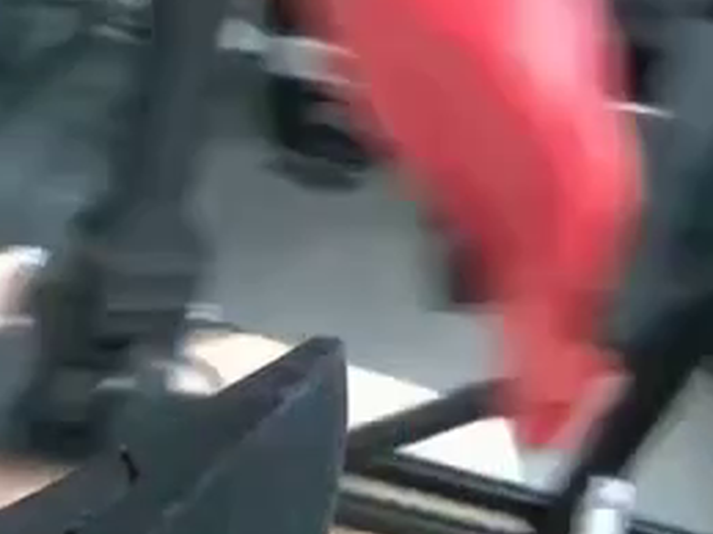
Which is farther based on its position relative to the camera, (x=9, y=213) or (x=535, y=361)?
(x=9, y=213)

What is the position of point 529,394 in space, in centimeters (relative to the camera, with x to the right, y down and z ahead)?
(3.0, 2.2, 15.0)

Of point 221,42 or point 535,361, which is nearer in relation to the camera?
point 535,361

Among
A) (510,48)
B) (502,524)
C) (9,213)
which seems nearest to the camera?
(510,48)

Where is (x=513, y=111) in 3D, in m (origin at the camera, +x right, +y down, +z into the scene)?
(0.021, -0.020, 0.114)

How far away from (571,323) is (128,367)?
1.667 ft

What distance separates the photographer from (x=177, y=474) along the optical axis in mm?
74

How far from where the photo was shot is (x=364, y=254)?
273.6 cm

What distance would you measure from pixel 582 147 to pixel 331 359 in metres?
0.046

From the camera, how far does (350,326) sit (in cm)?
240.3

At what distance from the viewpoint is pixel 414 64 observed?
0.116m

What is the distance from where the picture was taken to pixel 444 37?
0.363ft

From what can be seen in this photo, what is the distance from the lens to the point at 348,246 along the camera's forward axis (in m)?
2.747

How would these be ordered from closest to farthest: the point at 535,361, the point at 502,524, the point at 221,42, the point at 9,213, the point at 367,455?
the point at 535,361 < the point at 221,42 < the point at 367,455 < the point at 502,524 < the point at 9,213

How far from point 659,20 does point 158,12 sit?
37.9 centimetres

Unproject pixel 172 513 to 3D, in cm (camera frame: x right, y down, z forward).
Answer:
(-1.3, 1.8, 6.8)

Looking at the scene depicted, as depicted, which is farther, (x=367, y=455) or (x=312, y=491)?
(x=367, y=455)

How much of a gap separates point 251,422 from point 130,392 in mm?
555

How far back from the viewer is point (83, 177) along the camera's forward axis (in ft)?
7.365

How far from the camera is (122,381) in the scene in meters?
0.610

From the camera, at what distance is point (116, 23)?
2801 millimetres
